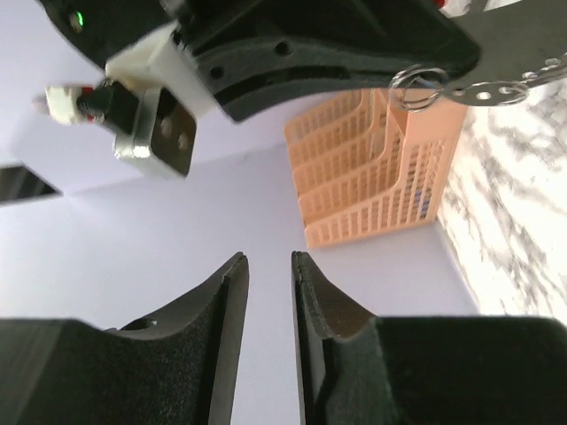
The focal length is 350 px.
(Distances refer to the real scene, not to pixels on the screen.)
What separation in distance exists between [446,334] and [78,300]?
91.7 centimetres

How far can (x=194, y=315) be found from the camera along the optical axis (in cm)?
8.0

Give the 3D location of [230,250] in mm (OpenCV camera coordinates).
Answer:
(-128, 75, 796)

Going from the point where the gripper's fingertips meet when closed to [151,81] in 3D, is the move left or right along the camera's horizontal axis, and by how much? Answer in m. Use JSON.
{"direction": "left", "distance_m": 0.062}

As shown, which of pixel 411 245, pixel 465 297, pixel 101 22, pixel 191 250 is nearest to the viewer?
pixel 101 22

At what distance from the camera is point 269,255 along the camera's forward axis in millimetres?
771

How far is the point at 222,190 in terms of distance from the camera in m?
0.903

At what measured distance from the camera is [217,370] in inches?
2.97

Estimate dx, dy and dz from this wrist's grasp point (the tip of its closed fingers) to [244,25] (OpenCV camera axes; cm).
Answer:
(-1.1, -10.2, 0.1)

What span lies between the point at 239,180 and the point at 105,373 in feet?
2.924

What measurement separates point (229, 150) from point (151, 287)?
411 millimetres

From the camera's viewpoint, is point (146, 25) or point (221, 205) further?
point (221, 205)

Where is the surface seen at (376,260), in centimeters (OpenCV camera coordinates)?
(18.6, 9.1, 72.3)

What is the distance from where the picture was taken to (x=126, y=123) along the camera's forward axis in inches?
6.62

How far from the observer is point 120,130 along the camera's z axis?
6.58 inches

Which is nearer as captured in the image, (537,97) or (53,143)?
(537,97)

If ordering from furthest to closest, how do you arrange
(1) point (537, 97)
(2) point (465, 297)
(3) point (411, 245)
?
(3) point (411, 245) > (2) point (465, 297) > (1) point (537, 97)

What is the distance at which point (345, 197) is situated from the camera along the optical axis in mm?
756

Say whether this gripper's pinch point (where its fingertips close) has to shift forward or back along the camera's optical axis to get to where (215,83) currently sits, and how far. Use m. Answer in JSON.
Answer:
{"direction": "forward", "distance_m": 0.023}

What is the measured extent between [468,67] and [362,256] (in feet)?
2.024

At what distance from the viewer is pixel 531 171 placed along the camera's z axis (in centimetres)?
39.7

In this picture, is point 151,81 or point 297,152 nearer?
point 151,81

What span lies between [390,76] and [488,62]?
0.133 feet

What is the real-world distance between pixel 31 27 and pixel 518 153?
76.2 centimetres

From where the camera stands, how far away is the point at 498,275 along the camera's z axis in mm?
513

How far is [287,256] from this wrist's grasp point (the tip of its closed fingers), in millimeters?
618

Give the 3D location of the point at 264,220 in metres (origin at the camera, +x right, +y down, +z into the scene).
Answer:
(-0.053, 0.007, 0.829)
